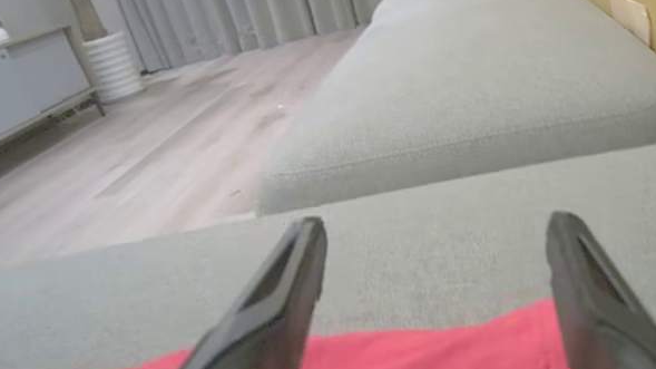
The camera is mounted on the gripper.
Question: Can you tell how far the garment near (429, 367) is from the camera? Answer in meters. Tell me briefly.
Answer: Estimated at 0.2 m.

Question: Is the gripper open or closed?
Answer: The gripper is open.

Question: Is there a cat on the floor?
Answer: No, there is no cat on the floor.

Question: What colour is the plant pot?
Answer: White

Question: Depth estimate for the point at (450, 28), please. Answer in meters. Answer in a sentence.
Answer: The depth is 1.0 m.

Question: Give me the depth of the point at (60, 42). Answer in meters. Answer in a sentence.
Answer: I'd estimate 3.0 m.

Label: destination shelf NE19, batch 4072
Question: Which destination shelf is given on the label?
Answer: NE19

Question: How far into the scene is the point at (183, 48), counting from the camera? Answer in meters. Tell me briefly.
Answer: Close to 4.2 m.

